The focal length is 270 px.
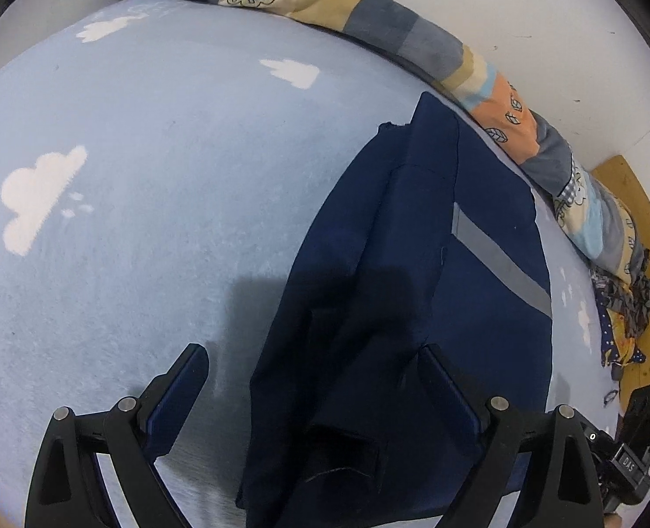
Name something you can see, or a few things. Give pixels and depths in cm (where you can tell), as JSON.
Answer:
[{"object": "navy garment", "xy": [403, 327], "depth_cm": 10.1}, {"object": "cloud-print bed", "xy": [140, 196], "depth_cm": 12.9}, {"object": "patchwork bolster", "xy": [425, 51]}]

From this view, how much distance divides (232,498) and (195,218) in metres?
0.15

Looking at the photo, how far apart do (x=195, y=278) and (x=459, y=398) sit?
0.413 ft

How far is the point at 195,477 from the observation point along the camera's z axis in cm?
8.8

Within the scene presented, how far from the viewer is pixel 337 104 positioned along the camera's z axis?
259 mm

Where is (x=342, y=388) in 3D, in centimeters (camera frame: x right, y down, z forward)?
(0.6, 4.3, 8.7)

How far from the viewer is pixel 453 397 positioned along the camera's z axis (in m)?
0.07

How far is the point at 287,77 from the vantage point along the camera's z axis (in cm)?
25.3

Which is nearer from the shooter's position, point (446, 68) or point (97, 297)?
point (97, 297)

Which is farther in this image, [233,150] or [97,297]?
[233,150]

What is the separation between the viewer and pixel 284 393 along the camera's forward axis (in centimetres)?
9.5

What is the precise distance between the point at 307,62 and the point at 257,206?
27.7 centimetres

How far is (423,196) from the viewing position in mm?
125

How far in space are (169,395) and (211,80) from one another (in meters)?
0.27

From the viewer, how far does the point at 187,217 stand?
13.7 cm

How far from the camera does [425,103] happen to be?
157mm

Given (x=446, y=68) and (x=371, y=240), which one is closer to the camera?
(x=371, y=240)

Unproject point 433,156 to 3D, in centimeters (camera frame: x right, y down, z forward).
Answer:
(6.3, -6.3, 14.0)
